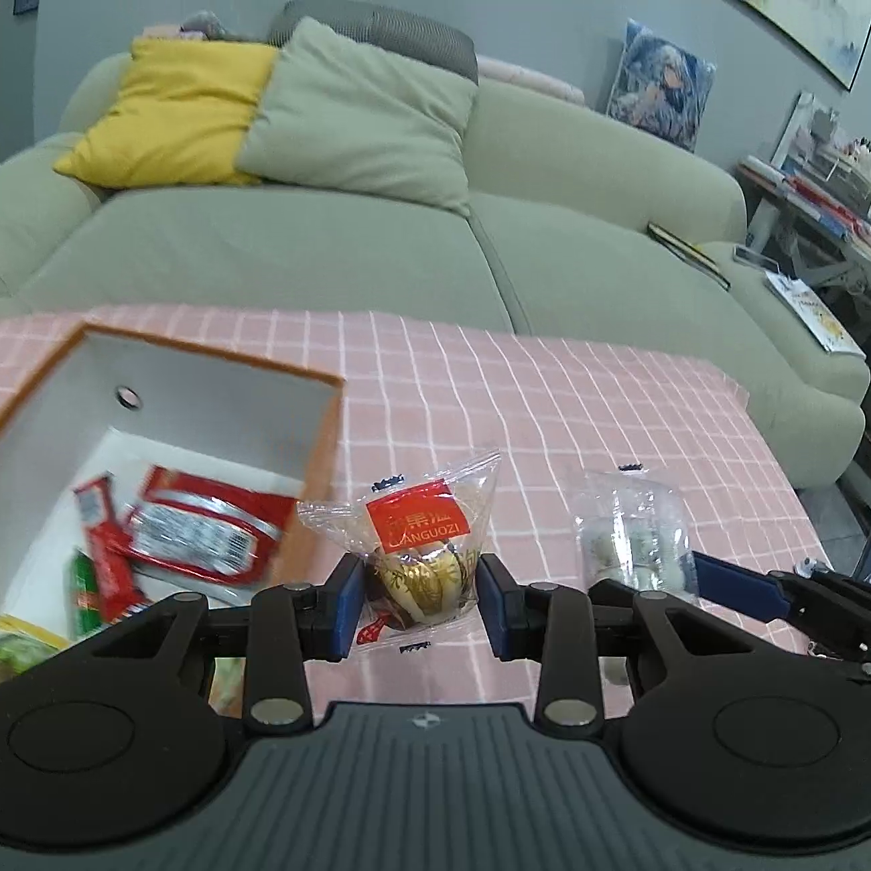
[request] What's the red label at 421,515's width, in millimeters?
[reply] Close to 18 mm.
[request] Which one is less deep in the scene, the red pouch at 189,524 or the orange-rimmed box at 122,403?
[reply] That would be the red pouch.
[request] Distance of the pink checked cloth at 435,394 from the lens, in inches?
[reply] The depth is 20.1 in.
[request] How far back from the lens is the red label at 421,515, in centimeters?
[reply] 14.7 cm.
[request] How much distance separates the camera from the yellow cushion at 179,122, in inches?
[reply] It's roughly 27.7 in from the lens.
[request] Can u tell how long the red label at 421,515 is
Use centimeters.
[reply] I make the red label at 421,515 about 2.5 cm.
